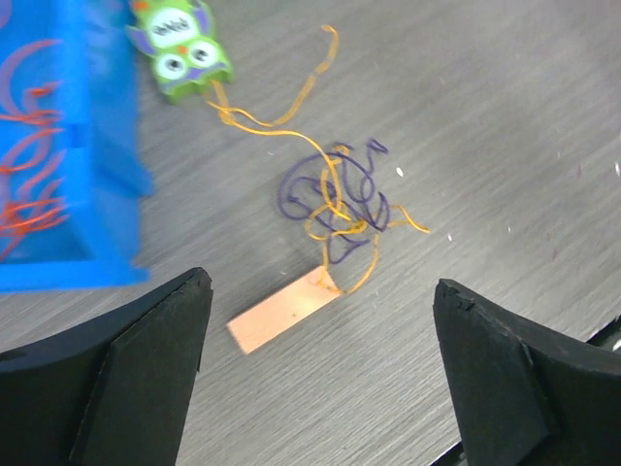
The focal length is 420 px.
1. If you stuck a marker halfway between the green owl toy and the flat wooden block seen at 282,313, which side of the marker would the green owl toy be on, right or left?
left
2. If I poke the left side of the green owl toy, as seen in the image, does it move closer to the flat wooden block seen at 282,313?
yes
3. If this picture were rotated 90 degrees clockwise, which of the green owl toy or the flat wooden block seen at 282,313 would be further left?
the flat wooden block
